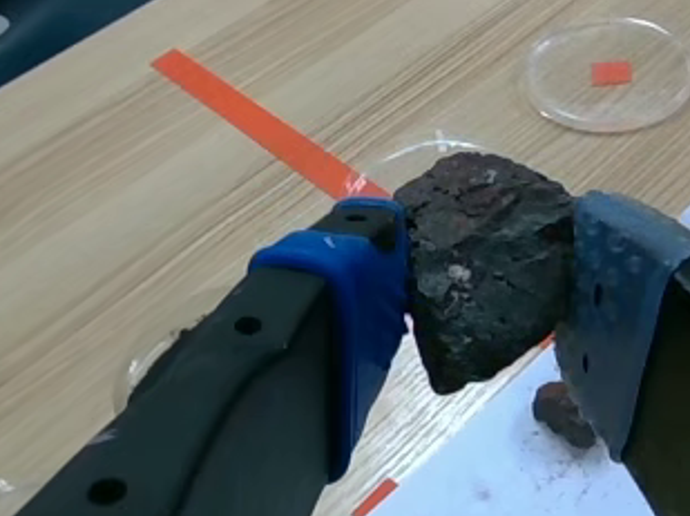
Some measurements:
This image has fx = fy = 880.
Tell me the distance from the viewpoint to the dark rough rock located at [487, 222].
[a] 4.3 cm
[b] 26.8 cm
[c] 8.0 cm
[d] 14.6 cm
[d]
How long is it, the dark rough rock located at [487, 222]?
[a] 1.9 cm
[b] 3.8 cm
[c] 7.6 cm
[b]
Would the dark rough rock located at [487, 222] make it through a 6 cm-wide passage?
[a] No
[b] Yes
[b]
